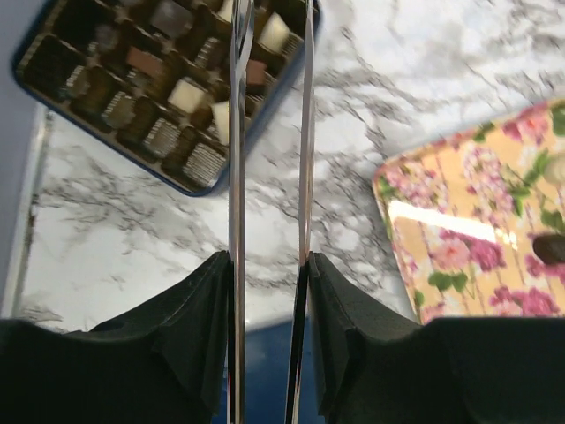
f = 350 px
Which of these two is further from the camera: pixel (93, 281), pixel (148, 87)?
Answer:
Pixel (93, 281)
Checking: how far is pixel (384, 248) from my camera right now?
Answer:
33.0 centimeters
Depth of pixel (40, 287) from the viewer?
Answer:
32.6 centimeters
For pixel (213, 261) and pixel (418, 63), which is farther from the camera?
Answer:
Pixel (418, 63)
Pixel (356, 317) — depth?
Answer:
7.8 centimeters
